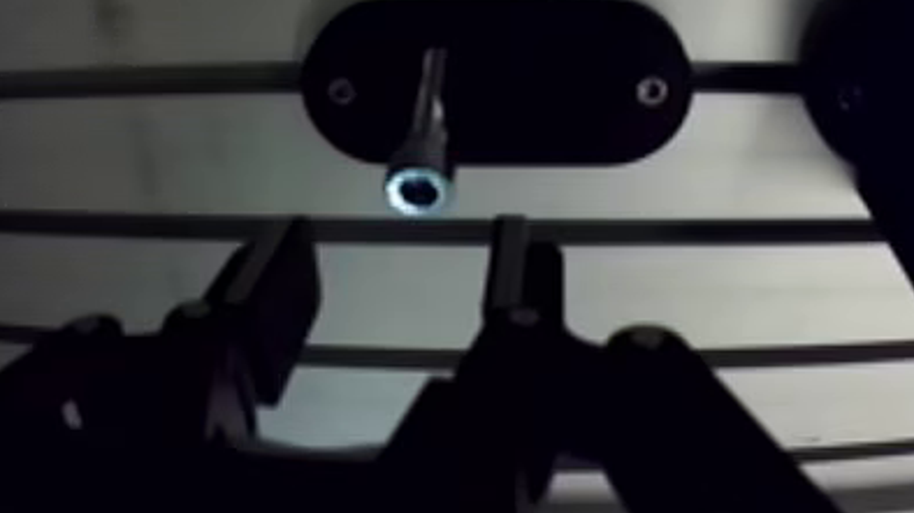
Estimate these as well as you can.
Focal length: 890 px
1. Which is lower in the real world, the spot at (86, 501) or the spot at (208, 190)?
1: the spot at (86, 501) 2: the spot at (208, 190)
2
